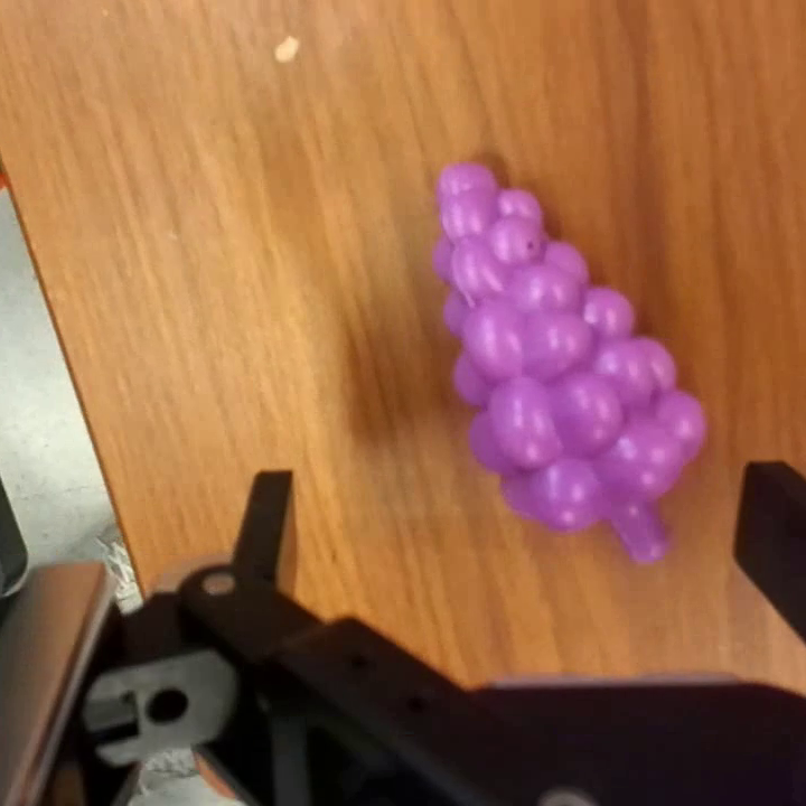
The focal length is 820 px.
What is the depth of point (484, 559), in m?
0.210
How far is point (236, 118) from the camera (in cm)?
18.5
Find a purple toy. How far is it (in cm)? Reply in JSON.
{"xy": [589, 427], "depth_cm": 16.3}
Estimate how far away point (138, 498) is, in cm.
21.4
